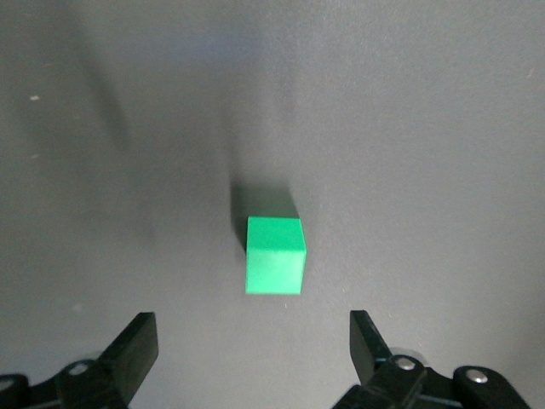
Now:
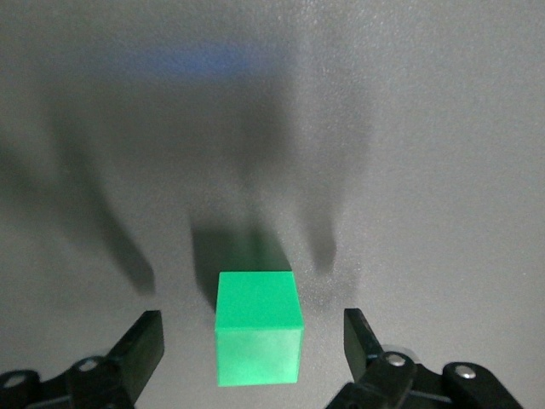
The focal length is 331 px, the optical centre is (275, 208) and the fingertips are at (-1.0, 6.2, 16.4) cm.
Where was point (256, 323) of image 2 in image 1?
[274, 247]
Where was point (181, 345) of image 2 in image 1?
[216, 272]
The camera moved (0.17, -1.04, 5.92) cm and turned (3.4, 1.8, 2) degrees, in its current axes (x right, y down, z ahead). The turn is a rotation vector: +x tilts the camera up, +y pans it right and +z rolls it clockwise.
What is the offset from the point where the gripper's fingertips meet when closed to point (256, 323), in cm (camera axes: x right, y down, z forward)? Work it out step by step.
In image 1: (274, 247)
Lens distortion: small
Without the rotation = (274, 247) rotated by (-3.4, -1.8, -2) degrees = (265, 267)
Disparity in y = 267 - 323 = -56 px
Pixels from centre = 267 - 208 = 59 px
Depth = (focal length * move down - pixels from centre * move ahead) / disparity = (331 * (-1.04) - 59 * 5.92) / (-56) = (-344.24 - 349.28) / (-56) = -693.52 / (-56) = 12.4 cm
Right of the camera = (x - centre x) * depth / focal length = (256 - 275) * 12.4 / 331 = -0.7 cm
Down from the camera = (y - centre y) * depth / focal length = (323 - 208) * 12.4 / 331 = 4.3 cm
From the fingertips = (right, down, depth) - fingertips = (-0.7, 4.3, 12.4) - (-1.0, 6.2, 16.4) = (0.3, -1.9, -4.0) cm
If I closed now, would that point be between the fingertips? no
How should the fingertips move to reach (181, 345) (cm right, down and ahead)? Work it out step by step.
In image 1: (216, 272)
Lens distortion: small
Without the rotation = (216, 272) rotated by (-3.4, -1.8, -2) degrees = (207, 295)
Disparity in y = 295 - 345 = -50 px
Pixels from centre = 295 - 208 = 87 px
Depth = (focal length * move down - pixels from centre * move ahead) / disparity = (331 * (-1.04) - 87 * 5.92) / (-50) = (-344.24 - 515.04) / (-50) = -859.28 / (-50) = 17.2 cm
Right of the camera = (x - centre x) * depth / focal length = (181 - 275) * 17.2 / 331 = -4.9 cm
Down from the camera = (y - centre y) * depth / focal length = (345 - 208) * 17.2 / 331 = 7.1 cm
From the fingertips = (right, down, depth) - fingertips = (-4.9, 7.1, 17.2) - (-1.0, 6.2, 16.4) = (-3.9, 0.9, 0.8) cm
If I closed now, would that point be between the fingertips? maybe
